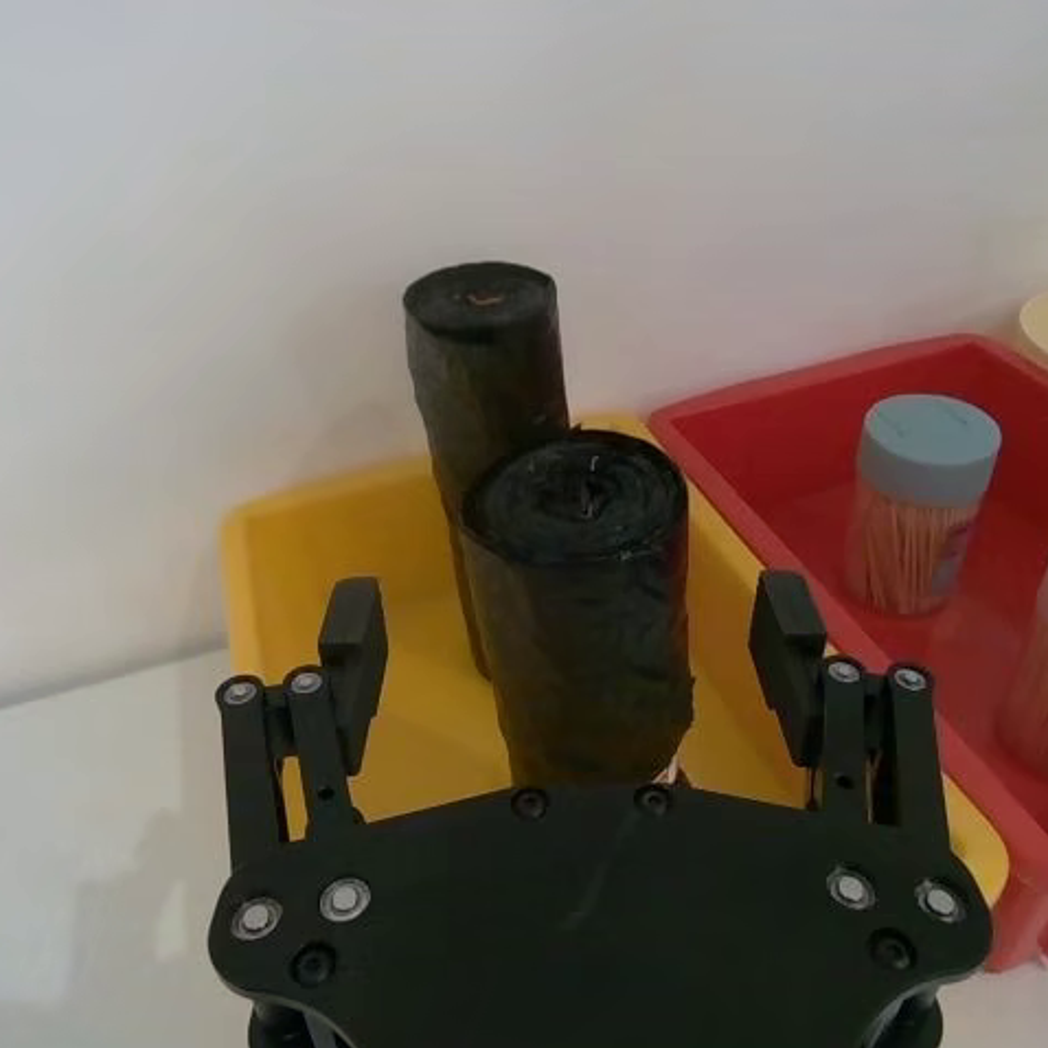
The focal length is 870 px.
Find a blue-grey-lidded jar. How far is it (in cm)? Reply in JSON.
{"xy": [928, 448], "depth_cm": 33.4}
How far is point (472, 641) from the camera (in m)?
0.354
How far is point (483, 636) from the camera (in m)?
0.194
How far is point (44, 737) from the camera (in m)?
0.344
